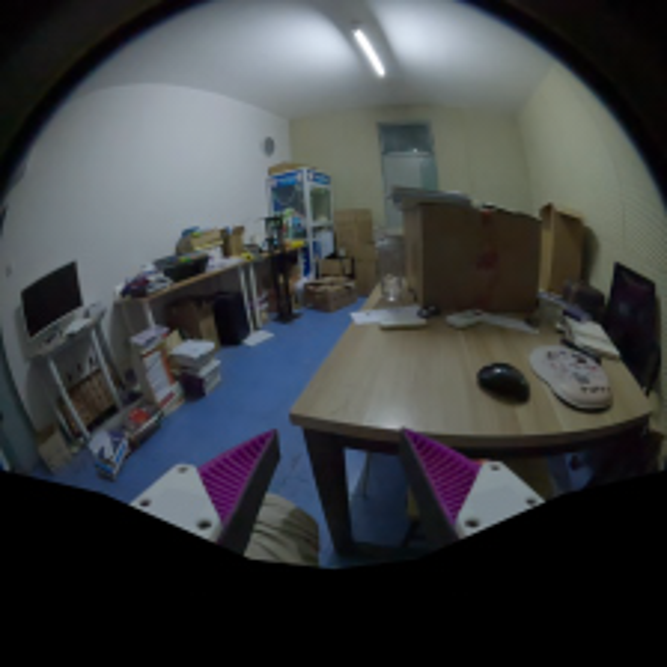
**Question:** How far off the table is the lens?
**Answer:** around 25.5 centimetres

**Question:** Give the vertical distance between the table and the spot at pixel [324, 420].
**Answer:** around 0.0 centimetres

